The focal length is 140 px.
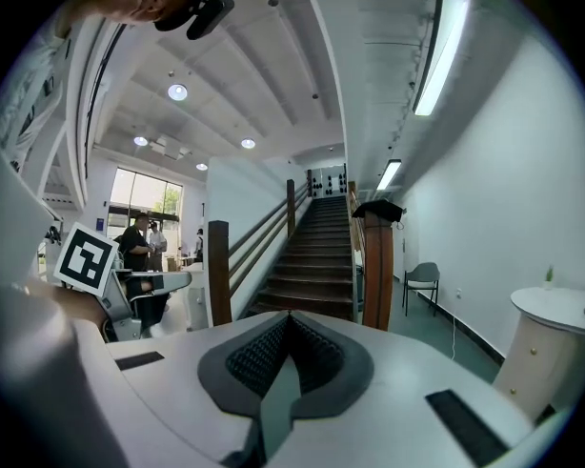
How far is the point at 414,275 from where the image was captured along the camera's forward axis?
1651 mm

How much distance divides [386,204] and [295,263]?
175.8 cm

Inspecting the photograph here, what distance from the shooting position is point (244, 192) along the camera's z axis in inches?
74.57

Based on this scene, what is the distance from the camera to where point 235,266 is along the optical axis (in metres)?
1.562

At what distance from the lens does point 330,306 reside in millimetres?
1454

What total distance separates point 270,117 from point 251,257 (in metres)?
5.622

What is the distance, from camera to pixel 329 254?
2333 millimetres

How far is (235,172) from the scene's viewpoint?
174.2 cm

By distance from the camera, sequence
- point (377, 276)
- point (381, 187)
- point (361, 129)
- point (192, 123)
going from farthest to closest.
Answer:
point (192, 123) > point (381, 187) > point (361, 129) > point (377, 276)

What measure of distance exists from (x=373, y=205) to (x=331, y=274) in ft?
4.412

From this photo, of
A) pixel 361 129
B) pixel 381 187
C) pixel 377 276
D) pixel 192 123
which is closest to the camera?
pixel 377 276

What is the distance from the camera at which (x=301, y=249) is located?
2620 mm

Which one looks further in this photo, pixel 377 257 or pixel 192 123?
pixel 192 123

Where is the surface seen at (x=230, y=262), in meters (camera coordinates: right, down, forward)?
(-0.692, 0.313, 1.493)

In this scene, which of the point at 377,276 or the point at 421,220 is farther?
the point at 421,220

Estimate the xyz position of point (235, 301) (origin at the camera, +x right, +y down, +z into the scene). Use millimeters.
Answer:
(-660, 783, 1499)

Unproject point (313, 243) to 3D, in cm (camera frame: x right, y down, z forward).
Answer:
(41.2, 18.3, 272.9)

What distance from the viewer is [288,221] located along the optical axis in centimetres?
321.8

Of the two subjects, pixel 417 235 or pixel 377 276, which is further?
pixel 417 235

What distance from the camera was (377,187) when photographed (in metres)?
2.870

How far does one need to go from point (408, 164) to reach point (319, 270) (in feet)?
9.299

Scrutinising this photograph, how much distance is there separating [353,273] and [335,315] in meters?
0.585

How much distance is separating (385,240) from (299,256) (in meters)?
1.721
